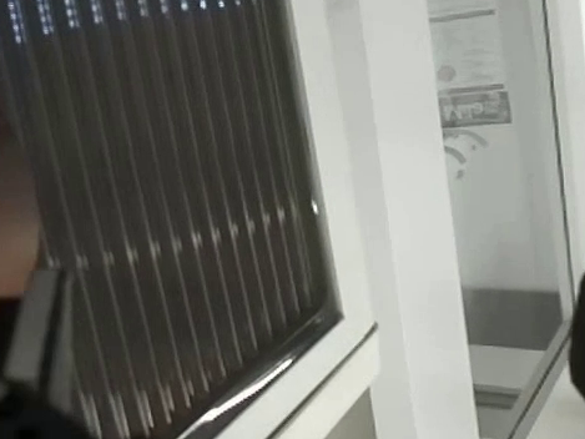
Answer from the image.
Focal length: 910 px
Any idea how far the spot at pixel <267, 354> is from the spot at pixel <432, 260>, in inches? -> 26.0 in.
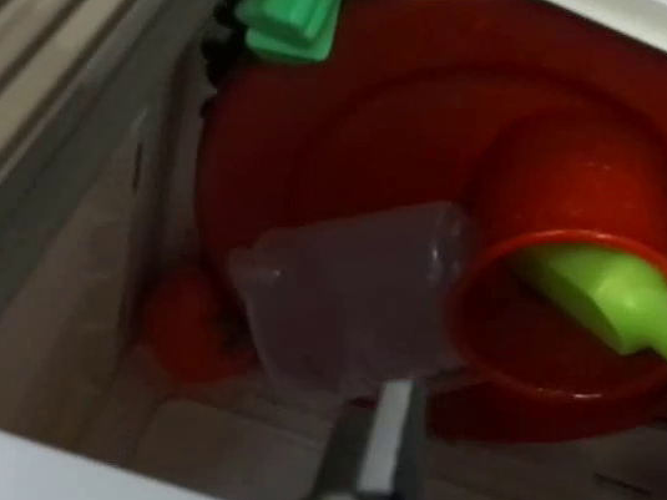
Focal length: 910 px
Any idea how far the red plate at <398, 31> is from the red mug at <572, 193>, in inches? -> 3.4 in.
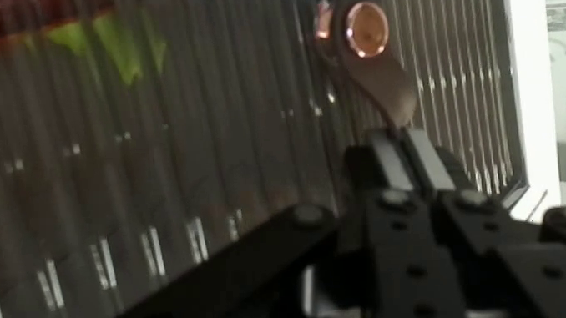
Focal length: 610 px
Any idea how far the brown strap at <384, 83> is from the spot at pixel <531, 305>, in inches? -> 4.5 in.
